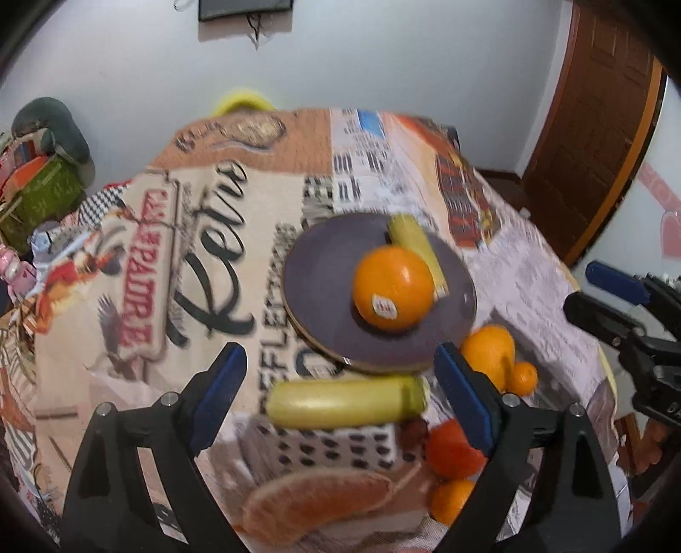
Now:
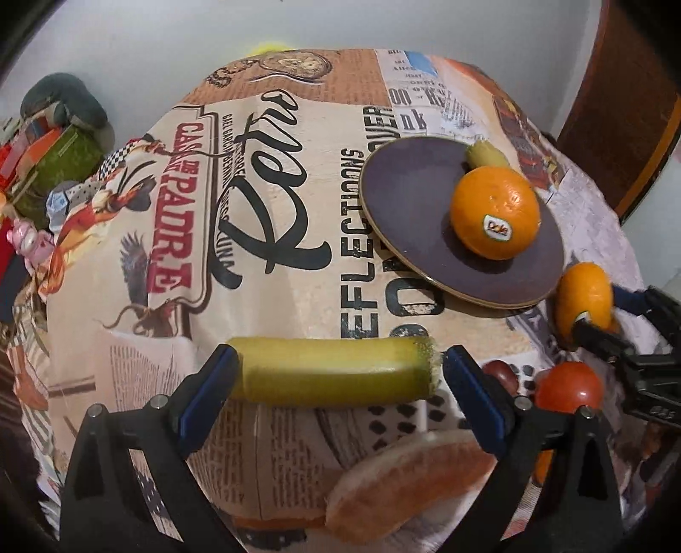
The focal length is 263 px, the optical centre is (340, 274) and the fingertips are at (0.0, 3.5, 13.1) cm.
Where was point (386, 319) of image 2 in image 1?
[294, 379]
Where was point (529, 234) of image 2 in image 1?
[417, 309]
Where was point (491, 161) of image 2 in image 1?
[404, 236]
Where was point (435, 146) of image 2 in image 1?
[357, 223]
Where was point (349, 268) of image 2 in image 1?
[268, 336]
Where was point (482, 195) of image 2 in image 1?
[374, 277]
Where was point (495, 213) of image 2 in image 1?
[383, 293]
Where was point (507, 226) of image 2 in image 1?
[392, 305]
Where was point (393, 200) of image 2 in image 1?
[307, 281]
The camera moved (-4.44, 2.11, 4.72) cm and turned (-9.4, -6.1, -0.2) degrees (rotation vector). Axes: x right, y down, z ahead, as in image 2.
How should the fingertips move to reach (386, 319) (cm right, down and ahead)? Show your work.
In image 1: (294, 379)
Lens distortion: too large to triangulate
Depth ~ 16.0 cm
Right of the camera ~ 2.8 cm
Down from the camera ~ 2.9 cm
Offset = (right, down, depth) - fingertips = (2.8, 2.9, 16.0) - (0.0, 3.5, 13.1) = (2.8, -0.6, 2.9) cm
Would closing now pinch that exact spot? no
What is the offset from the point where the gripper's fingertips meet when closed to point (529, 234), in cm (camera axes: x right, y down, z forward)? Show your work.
In image 1: (417, 309)
Lens distortion: too large to triangulate
Depth ~ 13.8 cm
Right of the camera ~ 12.4 cm
Down from the camera ~ -2.6 cm
Offset = (right, down, depth) - fingertips = (12.4, -2.6, 13.8) - (0.0, 3.5, 13.1) = (12.4, -6.1, 0.7) cm
Would closing now pinch that exact spot? no
